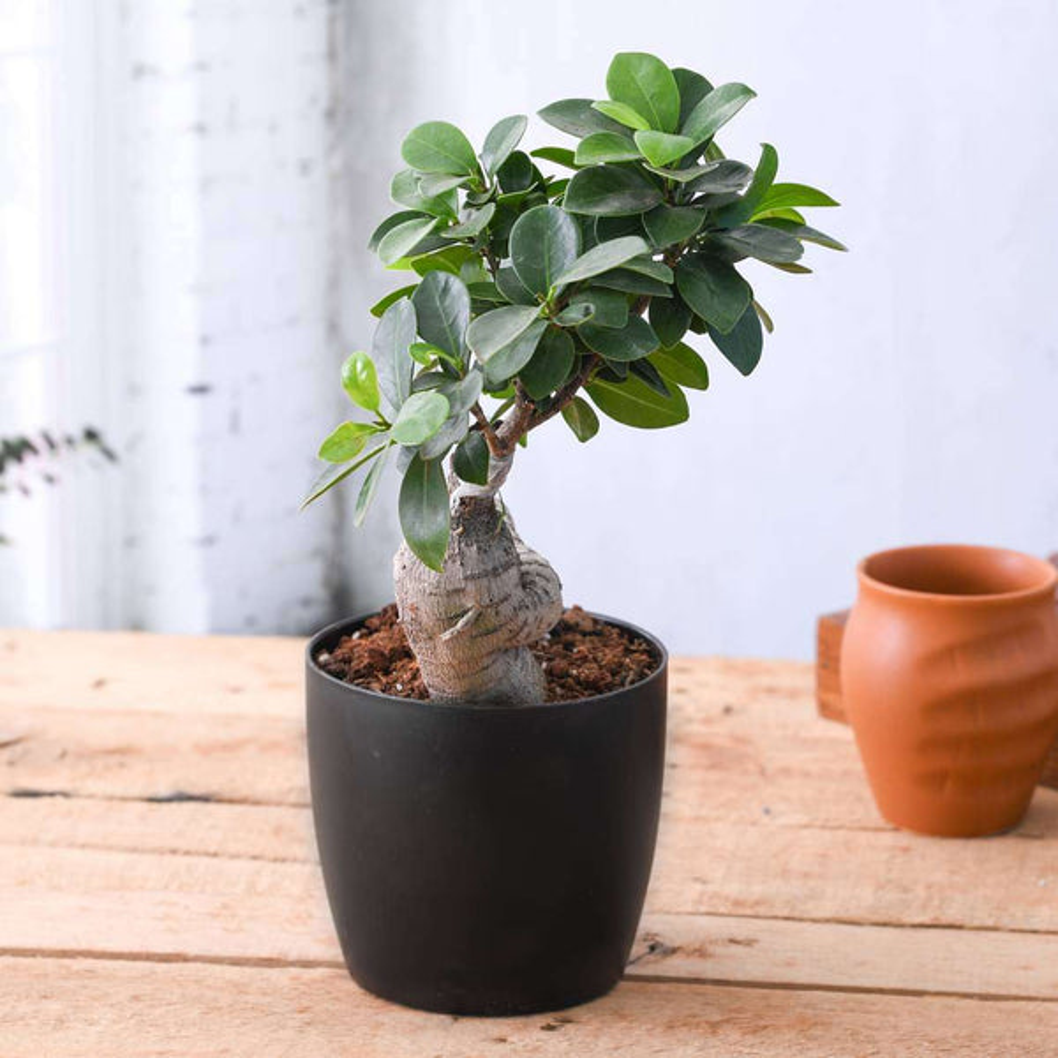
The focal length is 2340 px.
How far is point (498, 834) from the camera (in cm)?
82.7
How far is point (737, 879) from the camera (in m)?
0.970
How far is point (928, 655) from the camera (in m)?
0.986
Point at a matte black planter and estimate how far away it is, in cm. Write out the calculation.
Location: (484, 840)
Opposite edges: (314, 804), (649, 871)
Span in the image = sqrt((649 - 314)^2 + (871 - 804)^2) = 342 px
Real span ≈ 12.2 cm
Distance = focal length * real span / span in the image = 2340 * 12.2 / 342 = 83.5 cm
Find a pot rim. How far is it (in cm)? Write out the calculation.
Location: (482, 706)
Opposite edges: (309, 670), (662, 674)
Span in the image = sqrt((662 - 309)^2 + (674 - 670)^2) = 353 px
Real span ≈ 13.4 cm
Distance = focal length * real span / span in the image = 2340 * 13.4 / 353 = 88.8 cm
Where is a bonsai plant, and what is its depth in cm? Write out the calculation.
Location: (462, 561)
Opposite edges: (434, 1005), (625, 53)
Span in the image = sqrt((625 - 434)^2 + (1005 - 53)^2) = 971 px
Real span ≈ 33.7 cm
Distance = focal length * real span / span in the image = 2340 * 33.7 / 971 = 81.2 cm
